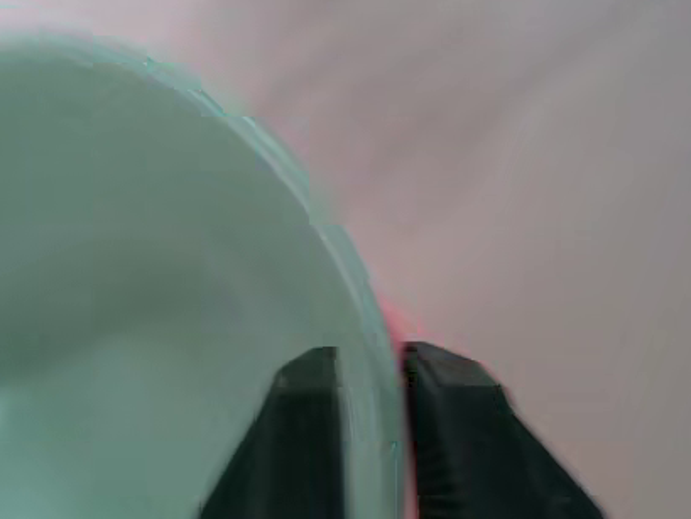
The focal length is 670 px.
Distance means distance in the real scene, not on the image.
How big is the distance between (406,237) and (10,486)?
131 millimetres

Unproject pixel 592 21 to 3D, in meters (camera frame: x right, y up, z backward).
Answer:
(0.075, 0.073, -0.212)

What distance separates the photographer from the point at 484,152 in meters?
0.21

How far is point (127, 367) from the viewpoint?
13.8cm

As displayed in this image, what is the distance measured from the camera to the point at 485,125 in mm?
215

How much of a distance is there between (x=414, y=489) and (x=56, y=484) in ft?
0.30

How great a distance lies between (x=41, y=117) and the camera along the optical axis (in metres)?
0.11

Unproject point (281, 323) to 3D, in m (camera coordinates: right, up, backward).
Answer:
(-0.012, -0.012, -0.119)

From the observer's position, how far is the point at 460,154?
0.21m

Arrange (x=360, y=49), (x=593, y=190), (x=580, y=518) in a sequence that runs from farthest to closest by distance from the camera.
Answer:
(x=360, y=49) > (x=593, y=190) > (x=580, y=518)

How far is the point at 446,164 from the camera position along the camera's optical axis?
0.22 metres

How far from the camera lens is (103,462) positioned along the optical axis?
0.453 ft

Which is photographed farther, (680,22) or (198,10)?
(198,10)

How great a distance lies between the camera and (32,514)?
13.7 cm

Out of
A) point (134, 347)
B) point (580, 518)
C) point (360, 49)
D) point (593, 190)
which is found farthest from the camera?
point (360, 49)

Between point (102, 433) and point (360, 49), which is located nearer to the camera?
point (102, 433)

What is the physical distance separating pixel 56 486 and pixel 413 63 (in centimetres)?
17.5

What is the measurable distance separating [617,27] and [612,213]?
61 millimetres

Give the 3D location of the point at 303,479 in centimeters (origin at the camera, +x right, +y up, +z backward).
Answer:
(-0.4, -2.2, -6.6)

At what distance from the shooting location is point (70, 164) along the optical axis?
0.12 meters

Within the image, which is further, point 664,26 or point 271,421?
point 664,26

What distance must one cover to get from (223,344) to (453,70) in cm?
14.0

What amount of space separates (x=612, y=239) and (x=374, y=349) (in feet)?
0.39
